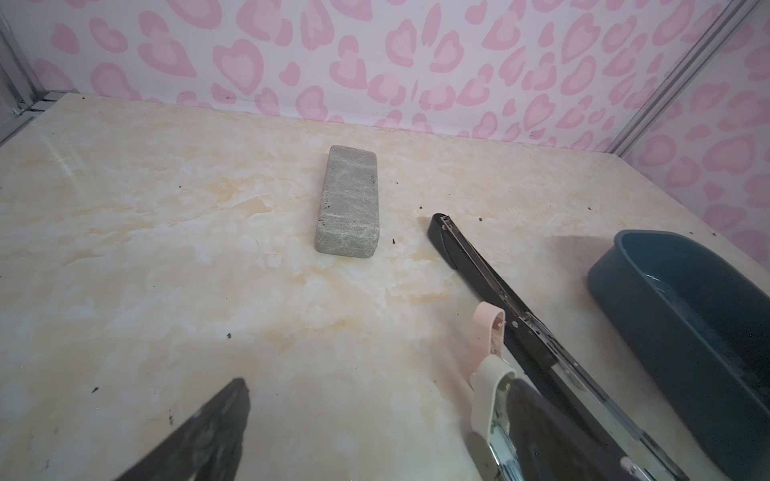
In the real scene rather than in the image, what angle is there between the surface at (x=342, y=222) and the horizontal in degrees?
1

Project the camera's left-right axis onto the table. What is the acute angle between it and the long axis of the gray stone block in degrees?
87

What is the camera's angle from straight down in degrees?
45

